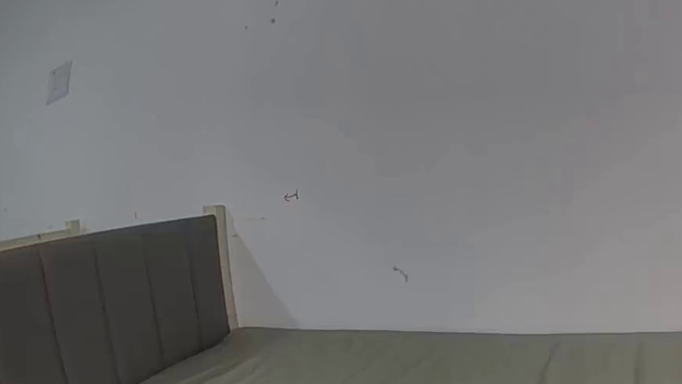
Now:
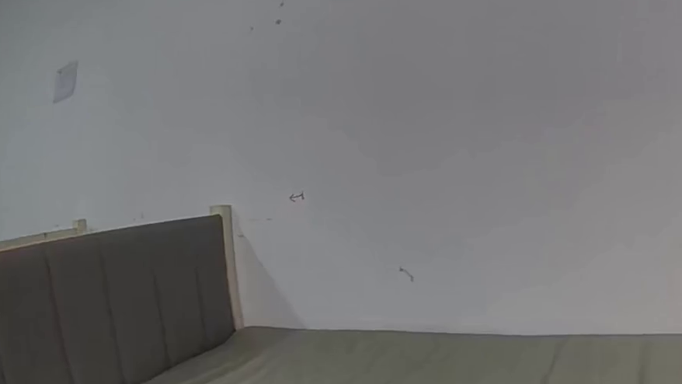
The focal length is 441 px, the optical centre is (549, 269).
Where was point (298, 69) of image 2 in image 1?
[292, 68]
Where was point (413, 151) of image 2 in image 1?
[408, 150]
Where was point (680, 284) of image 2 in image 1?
[674, 283]
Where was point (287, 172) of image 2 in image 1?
[282, 172]
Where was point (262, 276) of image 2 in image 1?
[257, 276]
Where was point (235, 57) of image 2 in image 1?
[229, 57]
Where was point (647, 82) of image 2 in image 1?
[641, 80]
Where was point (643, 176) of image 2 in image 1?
[637, 175]
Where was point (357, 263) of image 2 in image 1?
[352, 263]
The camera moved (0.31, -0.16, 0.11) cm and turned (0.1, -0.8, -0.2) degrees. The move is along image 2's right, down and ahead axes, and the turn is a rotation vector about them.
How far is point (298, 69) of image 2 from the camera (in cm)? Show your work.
Match in image 1: (292, 68)
Lens distortion: too large to triangulate
Depth ≈ 106.5 cm
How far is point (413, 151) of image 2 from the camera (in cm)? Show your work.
Match in image 1: (408, 150)
Lens distortion: too large to triangulate
Depth ≈ 111.3 cm
